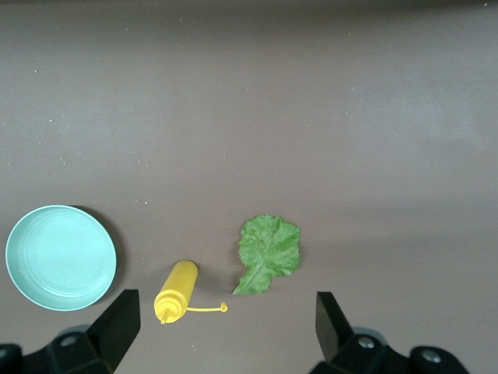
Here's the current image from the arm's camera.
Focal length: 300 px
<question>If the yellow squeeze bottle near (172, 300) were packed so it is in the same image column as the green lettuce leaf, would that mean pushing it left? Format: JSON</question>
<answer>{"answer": "no"}</answer>
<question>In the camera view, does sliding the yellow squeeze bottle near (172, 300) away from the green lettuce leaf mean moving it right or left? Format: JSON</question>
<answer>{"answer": "left"}</answer>
